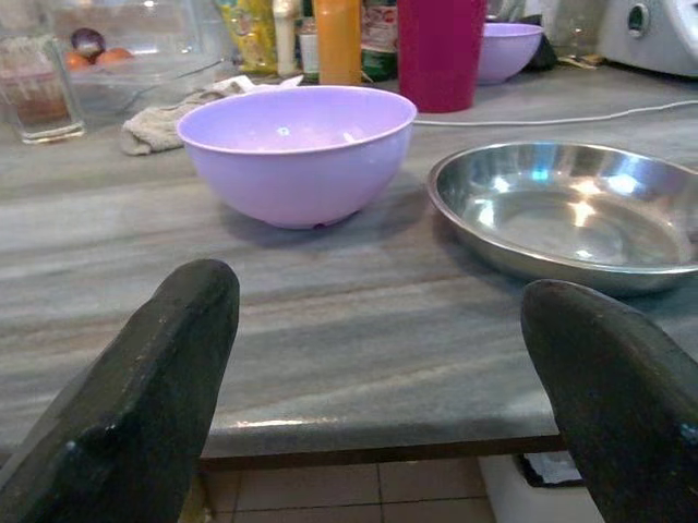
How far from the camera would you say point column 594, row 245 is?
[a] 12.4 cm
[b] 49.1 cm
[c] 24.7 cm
c

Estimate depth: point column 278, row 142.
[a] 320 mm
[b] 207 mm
a

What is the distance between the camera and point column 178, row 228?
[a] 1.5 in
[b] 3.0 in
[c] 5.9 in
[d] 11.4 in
d

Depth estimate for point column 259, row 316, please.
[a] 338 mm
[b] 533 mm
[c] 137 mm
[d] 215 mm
d

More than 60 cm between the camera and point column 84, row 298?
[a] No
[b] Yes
a

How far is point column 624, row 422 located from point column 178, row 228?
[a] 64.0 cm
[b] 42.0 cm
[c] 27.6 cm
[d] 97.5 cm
c

